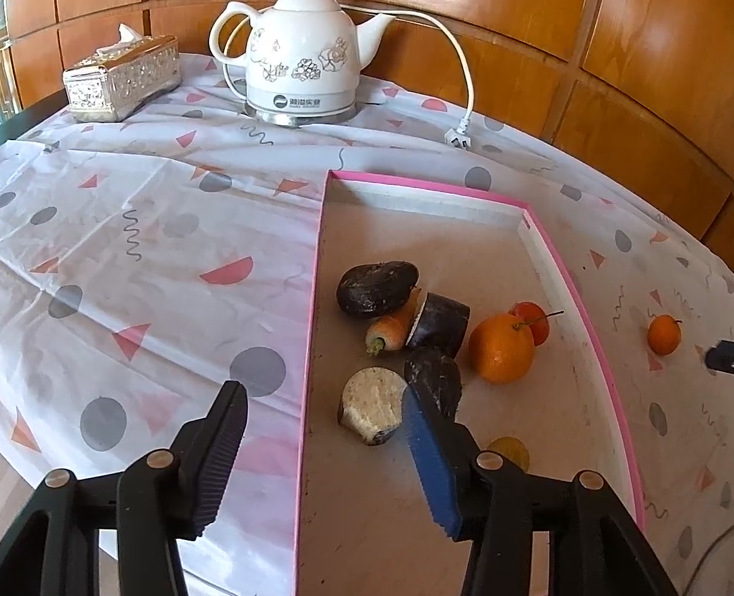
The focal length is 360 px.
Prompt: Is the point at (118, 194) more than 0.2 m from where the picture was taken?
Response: yes

